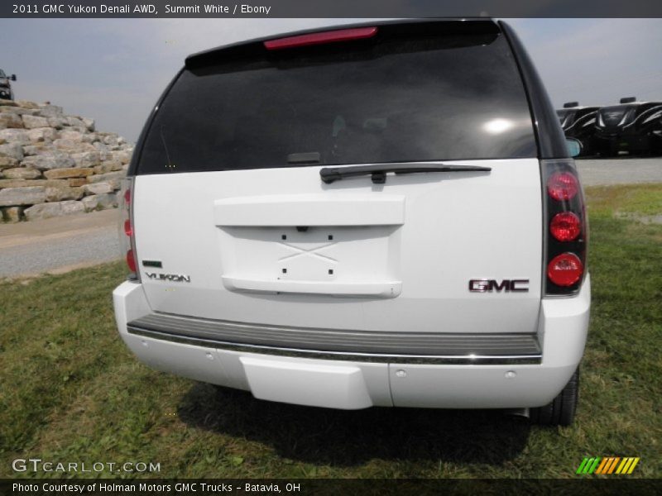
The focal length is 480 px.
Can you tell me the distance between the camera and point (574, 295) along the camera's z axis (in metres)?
1.77

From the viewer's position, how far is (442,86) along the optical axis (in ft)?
6.13

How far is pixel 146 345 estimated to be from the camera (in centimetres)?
217

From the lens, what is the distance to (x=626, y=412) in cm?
253

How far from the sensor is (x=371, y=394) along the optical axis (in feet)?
6.04

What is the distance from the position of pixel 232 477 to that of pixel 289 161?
57.8 inches

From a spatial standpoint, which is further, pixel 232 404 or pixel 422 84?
pixel 232 404

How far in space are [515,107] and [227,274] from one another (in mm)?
1304

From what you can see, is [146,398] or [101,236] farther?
[101,236]

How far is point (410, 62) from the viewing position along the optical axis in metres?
1.96

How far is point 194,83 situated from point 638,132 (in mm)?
21790

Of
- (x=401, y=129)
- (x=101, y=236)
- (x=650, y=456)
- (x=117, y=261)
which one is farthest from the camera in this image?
(x=101, y=236)

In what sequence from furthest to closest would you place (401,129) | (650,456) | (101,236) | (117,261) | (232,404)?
1. (101,236)
2. (117,261)
3. (232,404)
4. (650,456)
5. (401,129)

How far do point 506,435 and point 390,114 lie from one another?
5.55 ft

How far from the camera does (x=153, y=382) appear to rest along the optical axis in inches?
125

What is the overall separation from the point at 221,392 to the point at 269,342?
4.27 ft

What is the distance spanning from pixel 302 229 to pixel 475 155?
70cm

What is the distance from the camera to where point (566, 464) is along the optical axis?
218 centimetres

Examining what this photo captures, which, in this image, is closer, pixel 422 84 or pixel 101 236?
pixel 422 84

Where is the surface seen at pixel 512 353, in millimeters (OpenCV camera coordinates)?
(637, 370, 1692)

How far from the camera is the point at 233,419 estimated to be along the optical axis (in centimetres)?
272

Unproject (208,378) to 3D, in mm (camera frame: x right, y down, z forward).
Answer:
(-534, 570, 2109)

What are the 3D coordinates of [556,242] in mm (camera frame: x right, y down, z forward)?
(807, -19, 1726)
